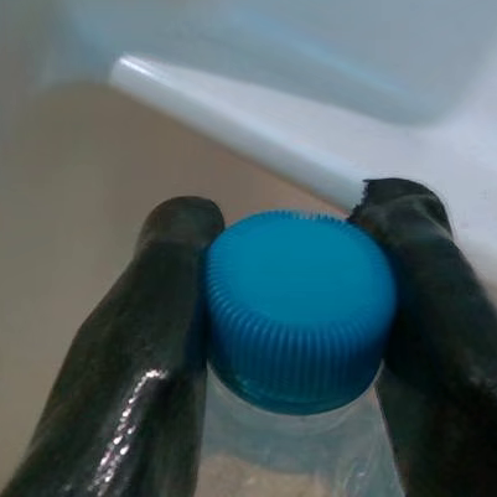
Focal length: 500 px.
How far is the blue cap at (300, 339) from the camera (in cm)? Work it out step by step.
True span: about 2.9 cm
Edge pixels: (300, 213), (300, 413)
Apparent span = 413 - 213 = 200 px
Distance from the camera = focal length * true span / apparent span = 500 * 2.9 / 200 = 7.2 cm
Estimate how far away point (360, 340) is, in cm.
6.6
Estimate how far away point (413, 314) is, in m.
0.065
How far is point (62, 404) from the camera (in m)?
0.057
